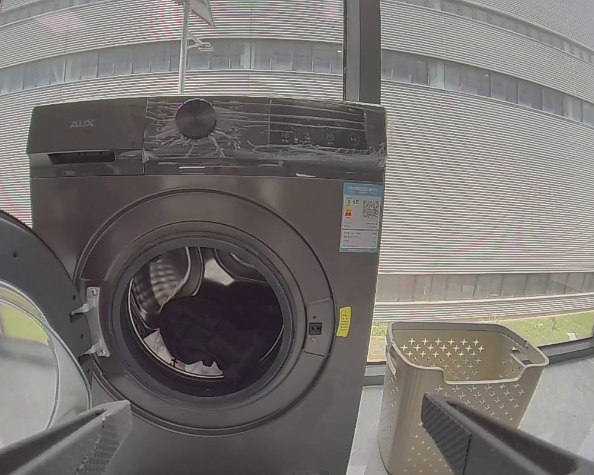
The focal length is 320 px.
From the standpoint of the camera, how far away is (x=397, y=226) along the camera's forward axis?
107.7cm

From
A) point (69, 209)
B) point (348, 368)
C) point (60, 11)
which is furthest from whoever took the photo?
point (60, 11)

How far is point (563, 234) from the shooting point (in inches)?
46.29

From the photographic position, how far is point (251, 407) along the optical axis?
0.543 metres

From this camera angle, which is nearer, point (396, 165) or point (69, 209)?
point (69, 209)

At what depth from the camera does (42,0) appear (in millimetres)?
842

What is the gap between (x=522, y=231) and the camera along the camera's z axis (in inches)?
44.99

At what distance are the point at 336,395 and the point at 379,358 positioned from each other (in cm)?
65.6

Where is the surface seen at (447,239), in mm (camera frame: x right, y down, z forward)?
(552, 7, 1107)

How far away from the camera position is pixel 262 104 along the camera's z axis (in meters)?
0.457

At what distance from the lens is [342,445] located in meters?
0.582

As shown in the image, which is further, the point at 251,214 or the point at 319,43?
the point at 319,43

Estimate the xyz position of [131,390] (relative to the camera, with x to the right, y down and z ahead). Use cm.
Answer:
(-30.6, 28.7, 50.6)

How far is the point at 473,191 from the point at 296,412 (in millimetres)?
985

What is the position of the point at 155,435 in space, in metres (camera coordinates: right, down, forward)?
(-0.276, 0.395, 0.524)

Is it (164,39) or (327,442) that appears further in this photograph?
(164,39)

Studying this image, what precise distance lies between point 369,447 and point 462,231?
0.806 m

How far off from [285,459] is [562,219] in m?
1.442

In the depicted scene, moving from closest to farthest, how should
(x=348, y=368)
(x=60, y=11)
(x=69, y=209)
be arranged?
(x=69, y=209)
(x=348, y=368)
(x=60, y=11)

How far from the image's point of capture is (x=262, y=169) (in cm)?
46.5

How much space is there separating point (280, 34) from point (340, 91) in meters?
0.285

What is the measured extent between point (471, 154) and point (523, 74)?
440 millimetres

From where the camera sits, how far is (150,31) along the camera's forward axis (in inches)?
36.38
